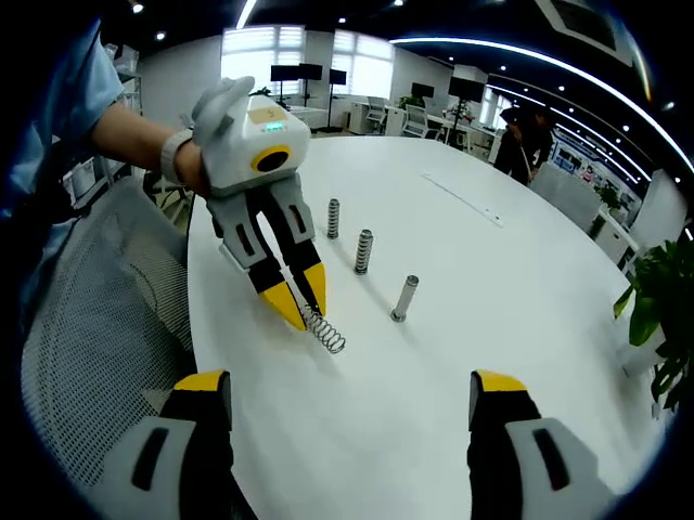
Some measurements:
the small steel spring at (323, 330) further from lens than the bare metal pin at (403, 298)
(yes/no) No.
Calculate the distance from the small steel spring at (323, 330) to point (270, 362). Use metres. ~0.066 metres
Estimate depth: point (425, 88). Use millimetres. Approximately 3700 millimetres.
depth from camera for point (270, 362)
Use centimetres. It's 19.2 centimetres away.
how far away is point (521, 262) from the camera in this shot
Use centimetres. Approximately 34.1 centimetres.
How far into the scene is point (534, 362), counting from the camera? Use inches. Approximately 7.8 inches.
